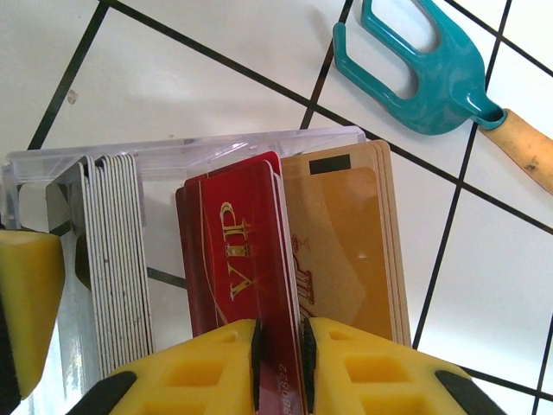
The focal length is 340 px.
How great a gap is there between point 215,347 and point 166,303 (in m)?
0.078

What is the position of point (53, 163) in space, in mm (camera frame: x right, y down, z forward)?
(-88, -19, 133)

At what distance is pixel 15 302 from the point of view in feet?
0.226

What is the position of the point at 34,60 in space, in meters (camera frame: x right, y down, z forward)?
(-0.095, -0.059, 0.132)

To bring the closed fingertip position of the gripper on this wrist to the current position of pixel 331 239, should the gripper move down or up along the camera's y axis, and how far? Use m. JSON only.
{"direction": "up", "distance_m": 0.026}

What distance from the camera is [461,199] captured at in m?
0.197

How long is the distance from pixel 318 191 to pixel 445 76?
0.447 ft

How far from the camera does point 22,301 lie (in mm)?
70

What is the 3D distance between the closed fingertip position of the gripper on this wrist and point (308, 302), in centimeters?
1.6

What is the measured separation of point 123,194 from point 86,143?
6.4cm

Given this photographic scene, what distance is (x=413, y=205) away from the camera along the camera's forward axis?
0.186 m

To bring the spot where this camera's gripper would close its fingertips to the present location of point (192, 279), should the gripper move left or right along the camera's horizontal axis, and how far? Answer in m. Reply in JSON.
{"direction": "left", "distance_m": 0.031}

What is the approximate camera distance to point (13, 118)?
0.129 m

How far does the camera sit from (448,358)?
0.622ft

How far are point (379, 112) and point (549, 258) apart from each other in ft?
0.495

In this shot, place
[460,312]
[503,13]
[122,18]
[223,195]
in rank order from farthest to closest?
[503,13]
[460,312]
[122,18]
[223,195]

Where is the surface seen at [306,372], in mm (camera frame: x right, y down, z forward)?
(8, 41, 86)

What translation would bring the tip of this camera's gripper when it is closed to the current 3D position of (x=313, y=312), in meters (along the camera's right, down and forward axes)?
(0.009, -0.003, 0.012)

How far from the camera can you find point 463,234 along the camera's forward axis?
0.644 feet

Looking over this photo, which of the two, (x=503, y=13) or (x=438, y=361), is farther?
(x=503, y=13)

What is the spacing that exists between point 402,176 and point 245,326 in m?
0.134

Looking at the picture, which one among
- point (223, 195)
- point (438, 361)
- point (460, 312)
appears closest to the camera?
point (438, 361)

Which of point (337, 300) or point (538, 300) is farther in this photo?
point (538, 300)

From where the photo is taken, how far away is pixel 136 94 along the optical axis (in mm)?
144

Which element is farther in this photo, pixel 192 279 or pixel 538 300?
pixel 538 300

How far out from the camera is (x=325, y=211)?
0.331ft

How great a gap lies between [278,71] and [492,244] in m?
0.160
